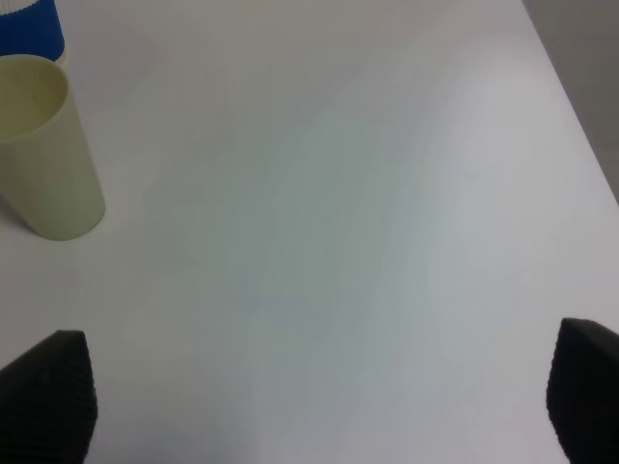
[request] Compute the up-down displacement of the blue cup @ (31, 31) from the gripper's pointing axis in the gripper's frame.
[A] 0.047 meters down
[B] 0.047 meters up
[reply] B
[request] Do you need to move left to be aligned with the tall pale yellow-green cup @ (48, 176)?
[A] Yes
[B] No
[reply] A
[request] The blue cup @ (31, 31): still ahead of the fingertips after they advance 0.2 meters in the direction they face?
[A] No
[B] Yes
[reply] B
